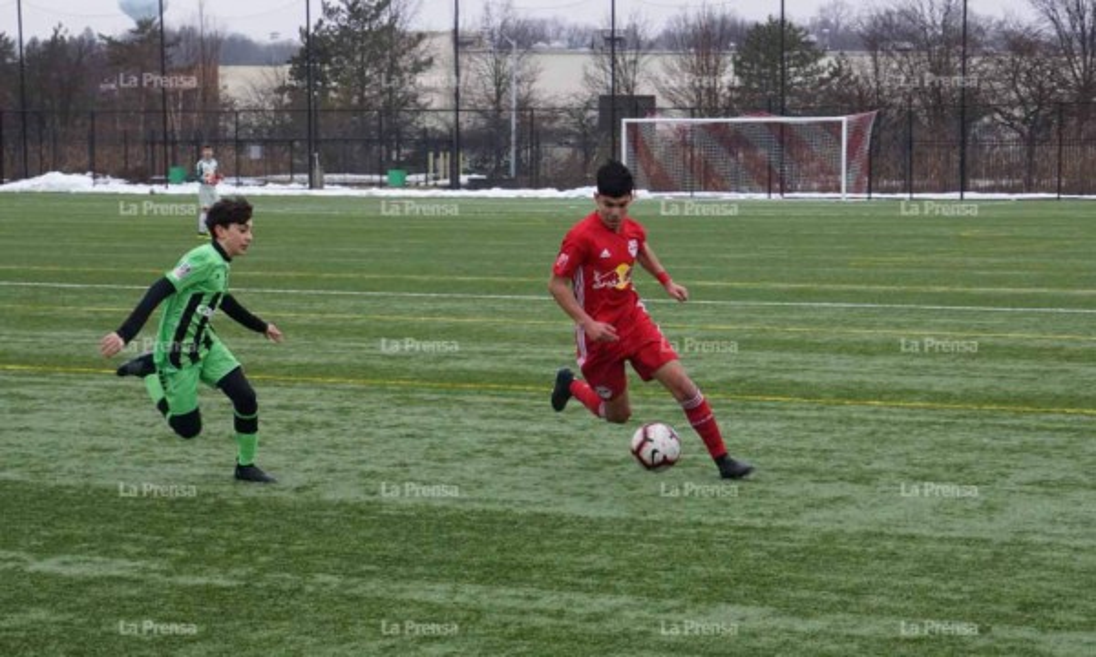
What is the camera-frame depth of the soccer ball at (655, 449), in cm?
966.4
